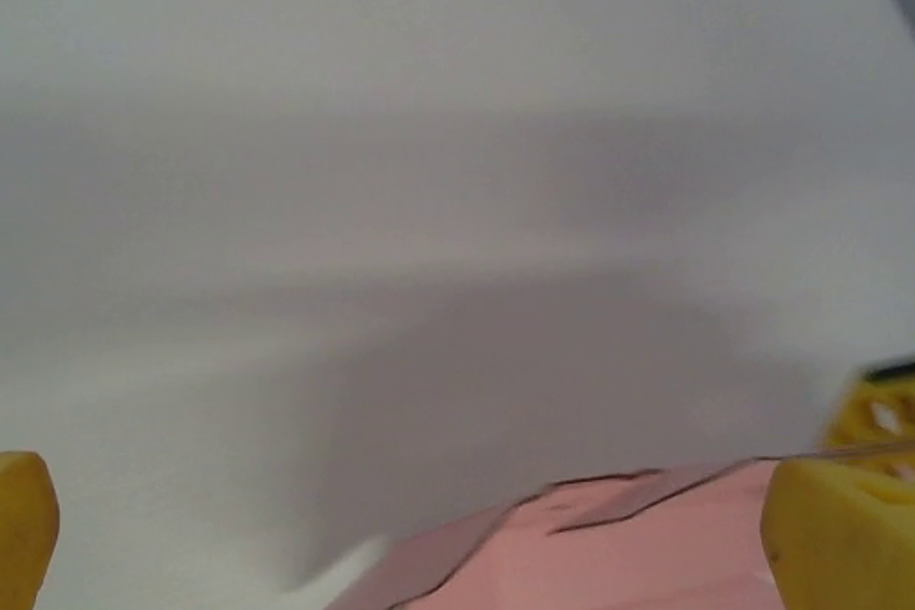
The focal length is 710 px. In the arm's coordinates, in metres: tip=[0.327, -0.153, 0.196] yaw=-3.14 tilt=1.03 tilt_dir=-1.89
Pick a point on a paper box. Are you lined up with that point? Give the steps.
Paper box: pixel (650, 582)
Spot straight below the gripper: (172, 557)
Error right in the image ≈ 0.204 m
Error up in the image ≈ -0.003 m
Image right, in the arm's axes = (cos(yaw), sin(yaw)) = (cos(-3.14), sin(-3.14)) = (-1.000, -0.002)
Image up, in the arm's axes = (-sin(yaw), cos(yaw)) = (0.002, -1.000)
Move = error right × image right + error up × image up = 0.204 × (-1.000, -0.002) + (-0.003) × (0.002, -1.000) = (-0.204, 0.003) m
Target = tip + move = (0.327, -0.153) + (-0.204, 0.003) = (0.123, -0.150) m
Length of the move = √((-0.204)² + 0.003²) = 0.204 m
Lined up (within 0.02 m)? 0.204 ≥ 0.02, so no
